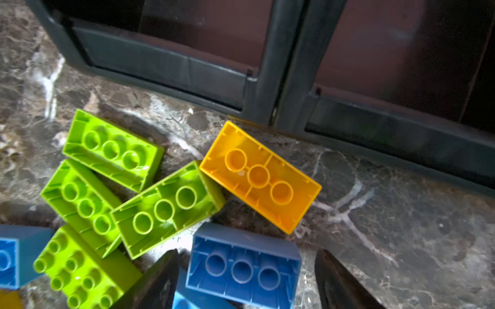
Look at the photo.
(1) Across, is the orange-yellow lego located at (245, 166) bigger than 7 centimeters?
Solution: no
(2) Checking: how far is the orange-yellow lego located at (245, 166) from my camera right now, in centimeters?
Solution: 10.2 centimeters
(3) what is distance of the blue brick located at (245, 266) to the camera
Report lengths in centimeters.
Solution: 10.6 centimeters
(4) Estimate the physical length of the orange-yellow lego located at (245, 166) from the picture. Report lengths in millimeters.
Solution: 64 millimeters
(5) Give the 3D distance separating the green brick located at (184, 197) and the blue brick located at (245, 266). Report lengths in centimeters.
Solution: 5.4 centimeters
